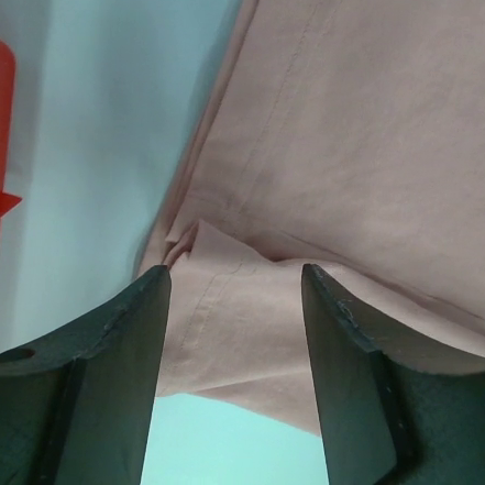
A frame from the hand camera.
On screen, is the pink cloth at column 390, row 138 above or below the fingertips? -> In the frame, the pink cloth at column 390, row 138 is above the fingertips.
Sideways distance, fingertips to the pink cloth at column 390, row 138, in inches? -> Best guess: 2.6 inches right.
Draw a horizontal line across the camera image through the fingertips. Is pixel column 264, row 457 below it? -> Yes.
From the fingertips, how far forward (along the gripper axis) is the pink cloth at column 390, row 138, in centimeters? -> 5.6 centimeters ahead.
